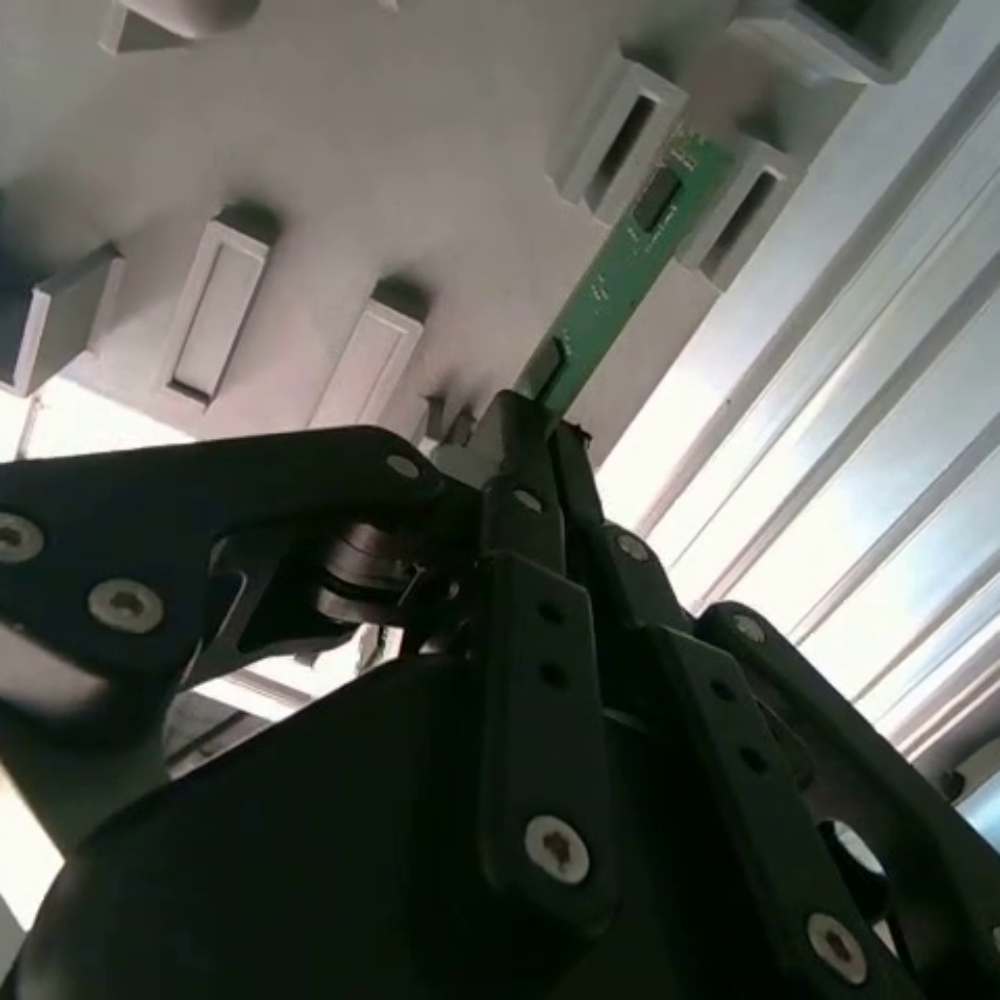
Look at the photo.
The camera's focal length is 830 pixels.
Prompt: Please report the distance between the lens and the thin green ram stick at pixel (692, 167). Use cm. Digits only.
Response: 15.2

